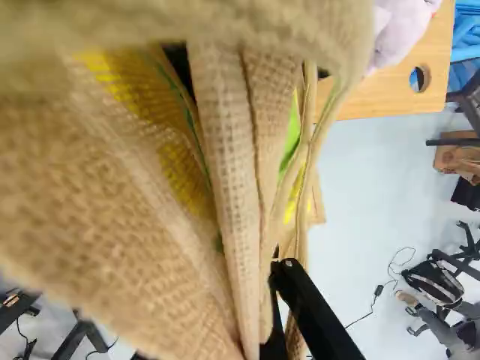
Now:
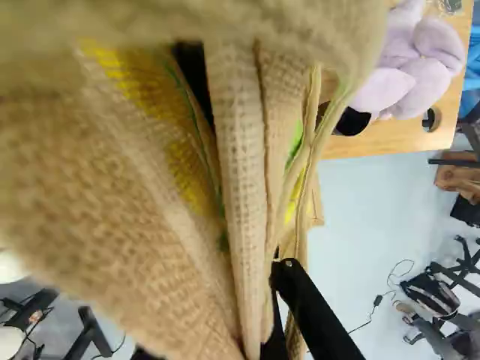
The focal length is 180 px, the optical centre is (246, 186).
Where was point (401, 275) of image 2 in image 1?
[402, 264]
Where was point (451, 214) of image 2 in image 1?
[452, 199]
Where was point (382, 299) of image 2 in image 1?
[383, 289]
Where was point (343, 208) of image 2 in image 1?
[339, 193]
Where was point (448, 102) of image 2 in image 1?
[436, 58]
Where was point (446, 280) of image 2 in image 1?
[449, 267]
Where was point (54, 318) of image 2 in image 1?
[48, 313]
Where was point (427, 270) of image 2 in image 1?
[429, 258]
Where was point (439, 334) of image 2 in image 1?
[444, 323]
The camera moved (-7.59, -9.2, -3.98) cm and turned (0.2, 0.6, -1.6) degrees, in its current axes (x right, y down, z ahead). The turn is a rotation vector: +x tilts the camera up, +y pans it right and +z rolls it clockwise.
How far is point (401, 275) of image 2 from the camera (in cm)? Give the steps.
Match in image 1: (402, 264)
Lens distortion: small
With the camera's turn undone = (402, 264) rotated by (-0.2, -0.6, 1.6) degrees = (397, 268)
Parallax in y = 268 - 275 = -7 px, too small to triangulate
Depth ≈ 175.9 cm
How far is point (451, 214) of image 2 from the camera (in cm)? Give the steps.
Match in image 1: (452, 199)
Lens distortion: too large to triangulate
Depth ≈ 162.2 cm
